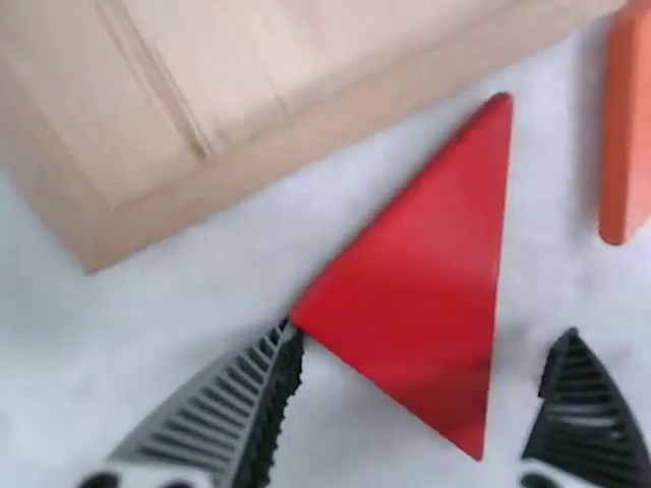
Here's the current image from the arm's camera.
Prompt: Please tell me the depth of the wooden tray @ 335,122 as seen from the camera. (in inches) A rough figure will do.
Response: 4

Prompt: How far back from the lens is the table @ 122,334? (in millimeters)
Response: 122

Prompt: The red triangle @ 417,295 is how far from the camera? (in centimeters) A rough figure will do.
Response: 12

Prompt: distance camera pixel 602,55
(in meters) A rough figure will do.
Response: 0.10

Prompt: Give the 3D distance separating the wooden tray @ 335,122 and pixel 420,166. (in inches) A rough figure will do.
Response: 1

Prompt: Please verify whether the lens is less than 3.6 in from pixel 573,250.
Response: No.

